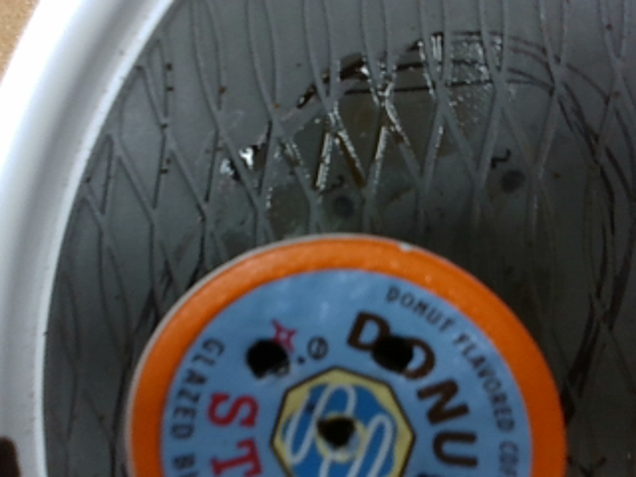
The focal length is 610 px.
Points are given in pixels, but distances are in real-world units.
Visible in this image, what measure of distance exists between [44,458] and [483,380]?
96mm

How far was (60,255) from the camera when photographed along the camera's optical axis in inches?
4.62

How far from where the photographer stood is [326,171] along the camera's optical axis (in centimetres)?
11.1

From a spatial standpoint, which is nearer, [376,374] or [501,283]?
[376,374]

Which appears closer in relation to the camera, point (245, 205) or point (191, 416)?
point (191, 416)

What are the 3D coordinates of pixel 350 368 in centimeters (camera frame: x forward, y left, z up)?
(7.2, -0.3, -1.6)

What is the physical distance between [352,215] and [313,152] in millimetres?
14

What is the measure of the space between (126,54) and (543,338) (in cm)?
9.2

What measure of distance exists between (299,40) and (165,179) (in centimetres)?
3.5

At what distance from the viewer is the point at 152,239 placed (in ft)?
0.379

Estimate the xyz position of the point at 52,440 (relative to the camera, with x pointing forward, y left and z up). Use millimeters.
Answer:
(122, 55, -41)

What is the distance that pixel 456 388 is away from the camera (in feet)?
0.229

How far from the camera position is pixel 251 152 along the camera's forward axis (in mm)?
112

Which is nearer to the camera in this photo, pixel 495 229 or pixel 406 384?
pixel 406 384

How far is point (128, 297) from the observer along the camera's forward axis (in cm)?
11.7

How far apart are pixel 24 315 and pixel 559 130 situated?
10.4 cm

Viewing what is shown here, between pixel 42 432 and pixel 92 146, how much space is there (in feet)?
0.191

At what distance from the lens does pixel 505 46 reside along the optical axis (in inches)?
4.14

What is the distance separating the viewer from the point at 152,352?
7.2cm

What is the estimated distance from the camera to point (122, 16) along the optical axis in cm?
10.7

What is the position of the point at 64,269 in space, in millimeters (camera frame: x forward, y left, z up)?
(118, 51, -6)
